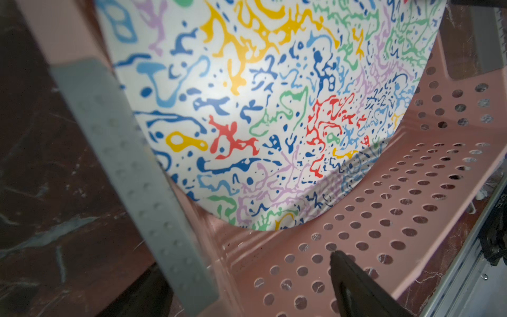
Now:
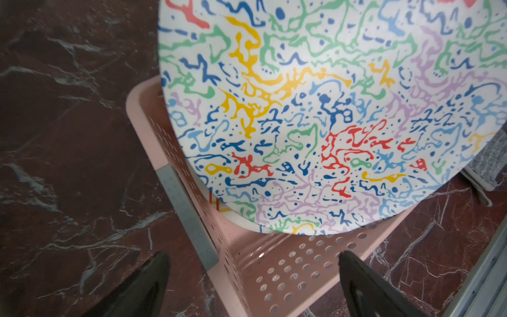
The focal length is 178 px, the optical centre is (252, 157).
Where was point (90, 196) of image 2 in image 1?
out of view
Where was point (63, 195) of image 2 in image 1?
out of view
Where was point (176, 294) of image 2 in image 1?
out of view
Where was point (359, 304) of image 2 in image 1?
on the gripper
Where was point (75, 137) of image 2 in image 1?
out of view
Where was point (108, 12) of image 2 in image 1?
out of view
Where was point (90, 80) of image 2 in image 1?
out of view
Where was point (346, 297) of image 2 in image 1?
on the gripper
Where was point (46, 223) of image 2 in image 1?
out of view
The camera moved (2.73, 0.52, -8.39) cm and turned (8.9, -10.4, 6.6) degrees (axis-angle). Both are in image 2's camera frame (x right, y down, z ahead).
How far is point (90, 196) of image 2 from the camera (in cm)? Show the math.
Same point in image 1: out of view, so can't triangulate
Depth ≈ 19.4 cm
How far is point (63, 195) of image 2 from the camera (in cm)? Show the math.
Same point in image 1: out of view, so can't triangulate
Depth ≈ 18.9 cm
